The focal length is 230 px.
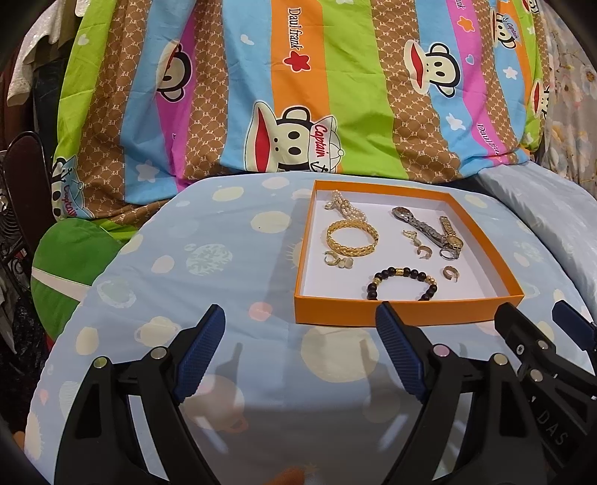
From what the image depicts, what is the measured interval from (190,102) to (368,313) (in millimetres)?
625

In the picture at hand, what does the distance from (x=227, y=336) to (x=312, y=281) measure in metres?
0.087

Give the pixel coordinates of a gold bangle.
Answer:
[352,238]

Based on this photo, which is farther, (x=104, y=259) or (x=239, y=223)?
(x=104, y=259)

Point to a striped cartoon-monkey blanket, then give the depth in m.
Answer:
(298, 85), 0.433 m

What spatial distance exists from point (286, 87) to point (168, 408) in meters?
0.550

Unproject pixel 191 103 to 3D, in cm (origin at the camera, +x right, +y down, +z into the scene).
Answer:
(-27.7, -36.2, 47.4)

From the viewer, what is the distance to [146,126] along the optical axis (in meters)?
0.409

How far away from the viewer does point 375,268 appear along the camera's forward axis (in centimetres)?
21.0

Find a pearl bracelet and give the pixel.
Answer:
(345,209)

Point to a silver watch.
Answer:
[421,225]

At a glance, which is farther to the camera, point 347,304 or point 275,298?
point 275,298

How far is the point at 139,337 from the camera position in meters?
0.149

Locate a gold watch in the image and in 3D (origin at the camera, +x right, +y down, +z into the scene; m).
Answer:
(449, 233), at (0.192, -0.012, 0.245)

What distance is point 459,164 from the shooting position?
39.6cm

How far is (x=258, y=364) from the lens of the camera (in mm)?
140

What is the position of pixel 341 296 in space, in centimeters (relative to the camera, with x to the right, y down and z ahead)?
(3.7, 4.5, 18.6)

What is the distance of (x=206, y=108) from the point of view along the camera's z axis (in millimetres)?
481

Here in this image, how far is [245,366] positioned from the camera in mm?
139

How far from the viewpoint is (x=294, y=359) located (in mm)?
143

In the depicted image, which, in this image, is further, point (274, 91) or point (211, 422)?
point (274, 91)

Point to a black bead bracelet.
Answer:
(403, 281)

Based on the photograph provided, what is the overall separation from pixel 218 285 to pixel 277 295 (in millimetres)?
56
